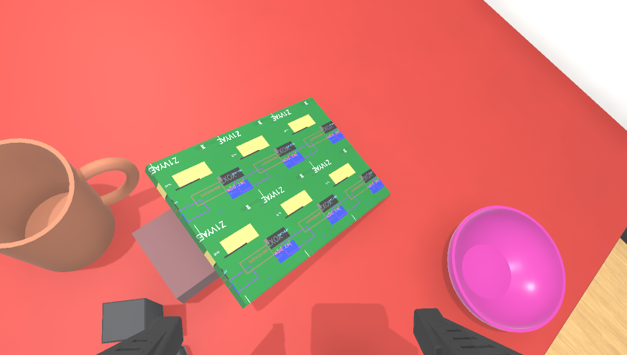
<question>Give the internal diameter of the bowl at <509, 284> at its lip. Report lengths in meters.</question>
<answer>approximately 0.113 meters</answer>
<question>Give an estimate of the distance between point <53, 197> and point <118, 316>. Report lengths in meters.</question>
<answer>approximately 0.161 meters</answer>
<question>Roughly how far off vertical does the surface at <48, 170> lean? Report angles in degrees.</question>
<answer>approximately 0 degrees</answer>
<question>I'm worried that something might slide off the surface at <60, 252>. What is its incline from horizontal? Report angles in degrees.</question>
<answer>approximately 90 degrees</answer>
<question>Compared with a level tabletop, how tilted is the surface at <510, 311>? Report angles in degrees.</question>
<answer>approximately 40 degrees</answer>
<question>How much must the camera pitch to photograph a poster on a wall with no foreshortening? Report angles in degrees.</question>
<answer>approximately 67 degrees</answer>
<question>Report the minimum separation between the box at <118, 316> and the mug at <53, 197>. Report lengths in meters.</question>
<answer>approximately 0.053 meters</answer>
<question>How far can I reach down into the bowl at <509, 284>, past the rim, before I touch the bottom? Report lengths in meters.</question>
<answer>approximately 0.038 meters</answer>
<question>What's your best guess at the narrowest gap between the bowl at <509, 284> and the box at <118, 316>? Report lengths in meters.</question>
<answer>approximately 0.257 meters</answer>
